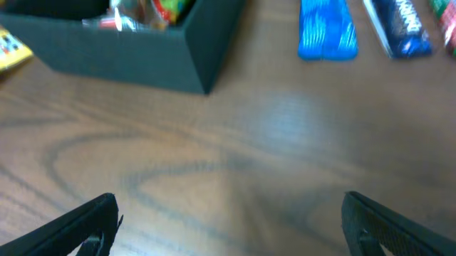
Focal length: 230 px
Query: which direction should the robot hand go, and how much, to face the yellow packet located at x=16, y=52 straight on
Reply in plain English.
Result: Depth aside, aligning with the yellow packet located at x=16, y=52 needs a move of 27.4 centimeters to the left and 3.5 centimeters up.
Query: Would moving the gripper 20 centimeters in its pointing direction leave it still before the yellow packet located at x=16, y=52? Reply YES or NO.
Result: YES
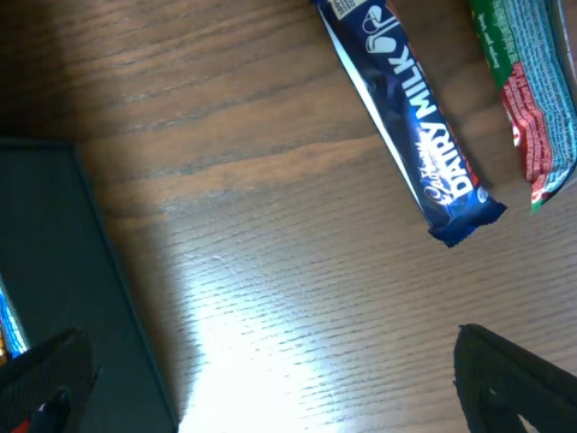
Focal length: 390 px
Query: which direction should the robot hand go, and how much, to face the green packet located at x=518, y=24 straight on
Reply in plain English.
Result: Depth aside, aligning with the green packet located at x=518, y=24 needs a move of 10.9 centimeters to the right and 7.7 centimeters up.
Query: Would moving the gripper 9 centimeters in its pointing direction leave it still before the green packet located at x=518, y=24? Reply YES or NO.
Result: YES
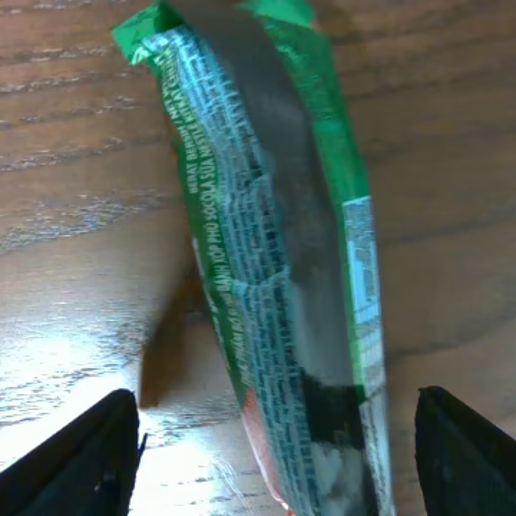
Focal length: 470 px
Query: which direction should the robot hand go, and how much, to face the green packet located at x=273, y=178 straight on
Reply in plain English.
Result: Depth aside, aligning with the green packet located at x=273, y=178 needs a move of 0.1 centimeters to the right and 5.4 centimeters up.
